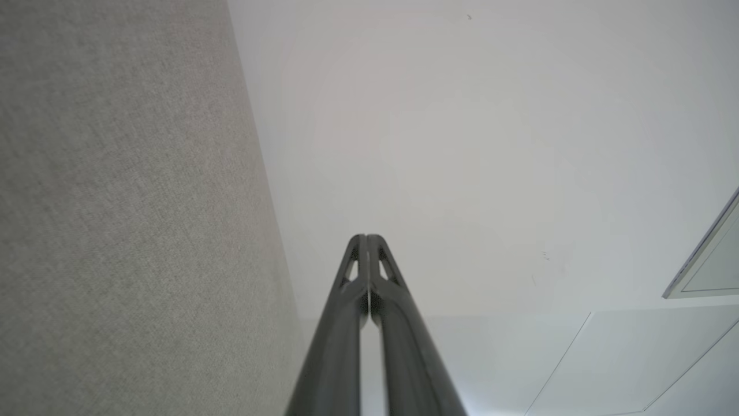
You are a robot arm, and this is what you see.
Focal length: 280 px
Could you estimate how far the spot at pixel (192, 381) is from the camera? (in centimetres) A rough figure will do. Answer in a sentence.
I'd estimate 22 cm.

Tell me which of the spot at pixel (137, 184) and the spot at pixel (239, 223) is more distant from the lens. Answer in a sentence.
That's the spot at pixel (239, 223).

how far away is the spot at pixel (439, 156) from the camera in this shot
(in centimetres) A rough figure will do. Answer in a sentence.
It's 55 cm away.

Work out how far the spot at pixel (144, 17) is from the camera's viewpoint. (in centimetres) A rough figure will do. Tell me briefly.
Roughly 19 cm.

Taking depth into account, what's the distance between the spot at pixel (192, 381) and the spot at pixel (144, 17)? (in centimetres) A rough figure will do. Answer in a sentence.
My estimate is 27 cm.

